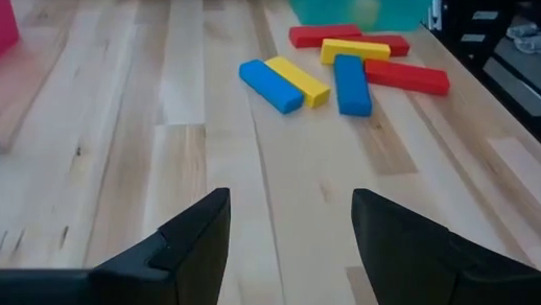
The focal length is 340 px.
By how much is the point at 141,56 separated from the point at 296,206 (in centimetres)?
25.1

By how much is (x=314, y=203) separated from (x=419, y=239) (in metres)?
0.187

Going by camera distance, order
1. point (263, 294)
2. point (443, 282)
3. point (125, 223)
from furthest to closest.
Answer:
point (125, 223)
point (263, 294)
point (443, 282)

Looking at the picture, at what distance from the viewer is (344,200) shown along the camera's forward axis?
0.262m

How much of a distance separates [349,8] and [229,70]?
0.187 m

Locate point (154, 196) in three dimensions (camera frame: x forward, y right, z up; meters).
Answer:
(0.248, -0.086, -0.033)

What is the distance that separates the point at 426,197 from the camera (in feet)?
0.888

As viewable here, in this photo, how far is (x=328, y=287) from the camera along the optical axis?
214 mm

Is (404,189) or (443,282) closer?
(443,282)

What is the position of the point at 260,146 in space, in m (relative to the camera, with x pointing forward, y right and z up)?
(0.293, -0.009, 0.005)

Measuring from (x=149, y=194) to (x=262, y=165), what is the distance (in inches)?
3.56

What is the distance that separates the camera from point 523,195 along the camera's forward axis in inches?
11.05

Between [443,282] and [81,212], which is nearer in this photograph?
[443,282]

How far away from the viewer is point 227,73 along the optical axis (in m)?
0.364

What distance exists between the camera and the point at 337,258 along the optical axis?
228 millimetres

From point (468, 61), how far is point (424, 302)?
44.8 cm

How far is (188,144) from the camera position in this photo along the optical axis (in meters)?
0.287

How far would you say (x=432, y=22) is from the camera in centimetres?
48.6

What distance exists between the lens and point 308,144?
0.300 meters

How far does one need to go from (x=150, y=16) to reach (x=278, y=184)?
31.7 centimetres

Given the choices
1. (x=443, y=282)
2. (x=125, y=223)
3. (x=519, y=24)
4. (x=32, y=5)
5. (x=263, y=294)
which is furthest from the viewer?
(x=519, y=24)

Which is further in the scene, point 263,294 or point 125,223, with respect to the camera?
point 125,223

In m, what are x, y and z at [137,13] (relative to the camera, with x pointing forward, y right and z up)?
(0.445, -0.179, 0.187)
